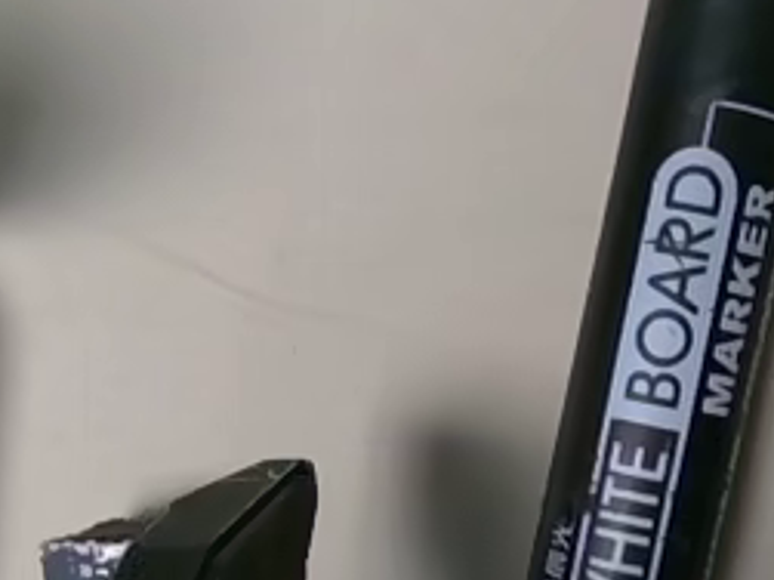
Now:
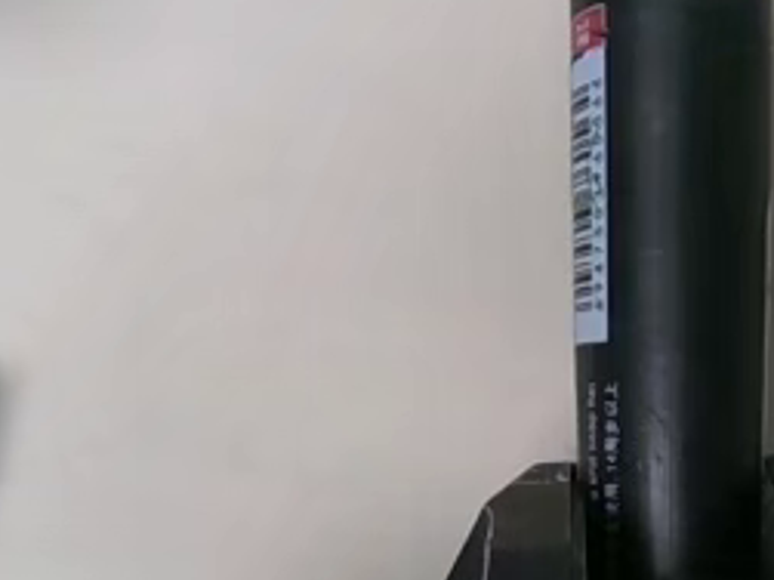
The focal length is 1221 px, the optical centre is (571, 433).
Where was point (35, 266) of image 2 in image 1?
[261, 379]
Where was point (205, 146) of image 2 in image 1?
[371, 218]
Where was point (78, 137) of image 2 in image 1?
[263, 251]
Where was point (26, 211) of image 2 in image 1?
[240, 333]
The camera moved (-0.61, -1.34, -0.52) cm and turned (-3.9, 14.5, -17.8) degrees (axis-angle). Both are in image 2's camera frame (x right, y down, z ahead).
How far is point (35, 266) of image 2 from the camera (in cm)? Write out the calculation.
Same point in image 1: (261, 379)
Lens distortion: small
Corrected for the turn = (261, 379) rotated by (3.9, -14.5, 17.8) degrees = (-47, 132)
Shift in y = 132 − 266 = -134 px
Pixels from centre = 132 − 433 = -301 px
Depth = (focal length × move down − pixels from centre × move ahead) ÷ shift = (1221 × (-1.34) − (-301) × (-0.52)) ÷ (-134) = (-1636.14 − 156.52) ÷ (-134) = -1792.66 ÷ (-134) = 13.4 cm
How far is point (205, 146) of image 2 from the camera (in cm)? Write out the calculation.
Same point in image 1: (371, 218)
Lens distortion: small
Corrected for the turn = (371, 218) rotated by (3.9, -14.5, 17.8) degrees = (130, 7)
Shift in y = 7 − 146 = -139 px
Pixels from centre = 7 − 433 = -426 px
Depth = (focal length × move down − pixels from centre × move ahead) ÷ shift = (1221 × (-1.34) − (-426) × (-0.52)) ÷ (-139) = (-1636.14 − 221.52) ÷ (-139) = -1857.66 ÷ (-139) = 13.4 cm
